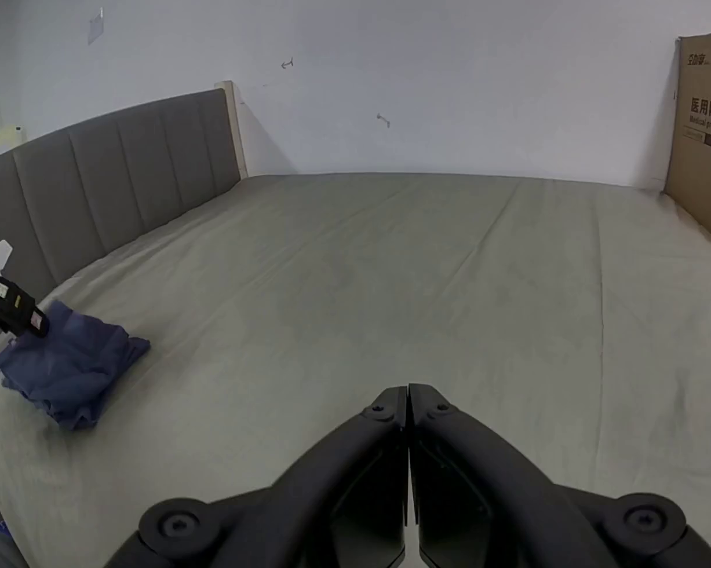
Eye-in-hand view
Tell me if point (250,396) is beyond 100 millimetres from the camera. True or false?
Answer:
True.
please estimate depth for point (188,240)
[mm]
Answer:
Approximately 736 millimetres.
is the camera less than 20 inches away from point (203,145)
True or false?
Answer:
False.
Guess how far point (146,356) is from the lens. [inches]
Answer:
Roughly 15.9 inches.
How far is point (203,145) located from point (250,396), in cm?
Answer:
They're about 97.5 centimetres apart.
